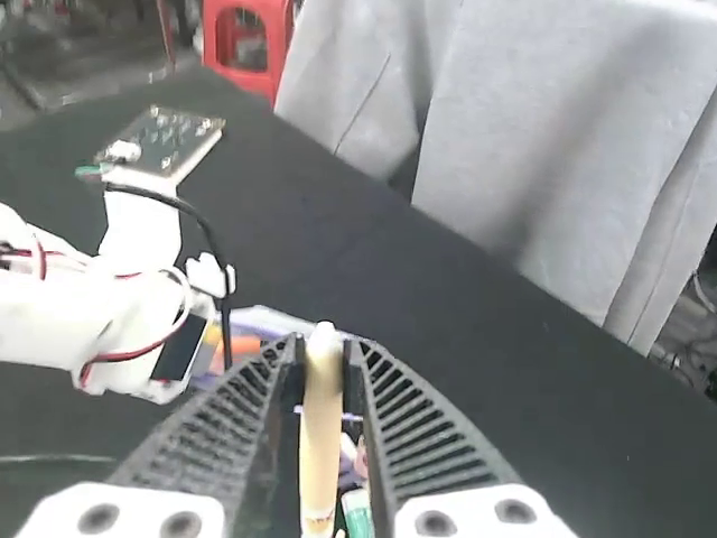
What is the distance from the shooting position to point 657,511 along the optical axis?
0.391m

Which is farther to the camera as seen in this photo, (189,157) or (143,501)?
(189,157)

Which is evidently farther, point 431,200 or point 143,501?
point 431,200

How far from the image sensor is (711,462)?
0.419 metres

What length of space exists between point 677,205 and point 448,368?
290 millimetres

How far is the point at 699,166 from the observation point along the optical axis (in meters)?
0.482

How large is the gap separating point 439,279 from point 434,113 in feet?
0.663

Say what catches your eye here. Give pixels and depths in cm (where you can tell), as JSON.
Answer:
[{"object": "red stool", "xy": [241, 34]}, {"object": "cream-coloured pen", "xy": [322, 399], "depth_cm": 13.2}]

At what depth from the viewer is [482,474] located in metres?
0.084

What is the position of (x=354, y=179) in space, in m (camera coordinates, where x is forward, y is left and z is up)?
(0.587, -0.003, 0.097)

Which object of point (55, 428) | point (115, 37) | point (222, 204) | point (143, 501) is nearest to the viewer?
point (143, 501)

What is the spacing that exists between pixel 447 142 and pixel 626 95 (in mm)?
187

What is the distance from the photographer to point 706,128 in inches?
18.28

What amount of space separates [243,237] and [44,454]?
0.250 m

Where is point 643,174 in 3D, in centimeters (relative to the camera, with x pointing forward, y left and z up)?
(50.7, -28.9, 8.9)

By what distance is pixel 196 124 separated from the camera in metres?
0.624

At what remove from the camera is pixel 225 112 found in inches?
25.33

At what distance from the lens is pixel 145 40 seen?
6.683ft
